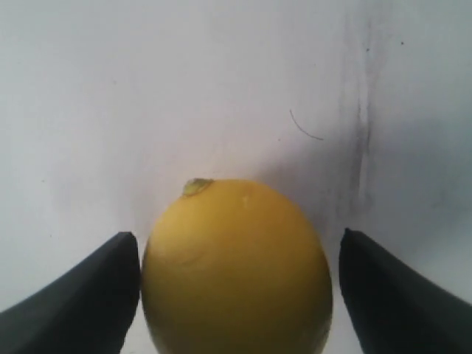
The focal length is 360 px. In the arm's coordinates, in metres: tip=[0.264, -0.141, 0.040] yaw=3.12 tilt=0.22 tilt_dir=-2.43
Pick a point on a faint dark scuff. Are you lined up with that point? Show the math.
Faint dark scuff: at (362, 125)
Spot straight below the gripper: (239, 257)
Error right in the picture ≈ 0.052 m
Error up in the picture ≈ 0.040 m
Picture right, in the arm's axes = (cos(yaw), sin(yaw)) = (cos(3.12), sin(3.12)) = (-1.000, 0.022)
Picture up, in the arm's axes = (-sin(yaw), cos(yaw)) = (-0.022, -1.000)
Move = error right × picture right + error up × picture up = 0.052 × (-1.000, 0.022) + 0.040 × (-0.022, -1.000) = (-0.053, -0.039) m
New position = tip + move = (0.264, -0.141) + (-0.053, -0.039) = (0.211, -0.180) m
Length of the move = √((-0.053)² + (-0.039)²) = 0.066 m
Lined up (within 0.02 m)? 0.066 ≥ 0.02, so no
